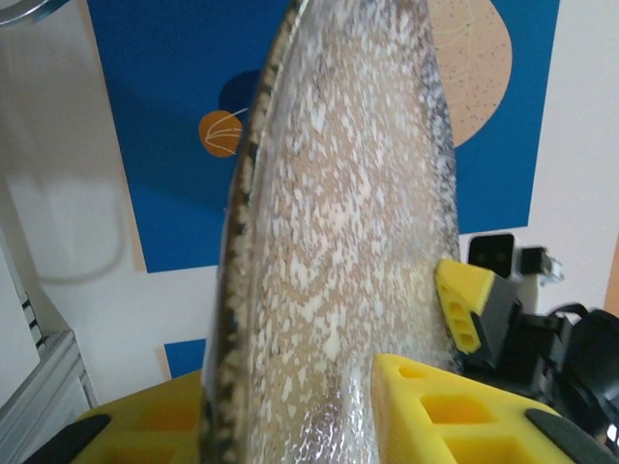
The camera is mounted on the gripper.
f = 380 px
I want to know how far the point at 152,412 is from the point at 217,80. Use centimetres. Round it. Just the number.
48

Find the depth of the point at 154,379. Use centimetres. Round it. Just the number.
62

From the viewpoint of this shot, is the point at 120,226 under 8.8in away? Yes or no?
No

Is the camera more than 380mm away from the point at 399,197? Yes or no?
No

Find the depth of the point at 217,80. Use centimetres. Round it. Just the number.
48

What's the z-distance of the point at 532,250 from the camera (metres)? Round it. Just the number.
0.31

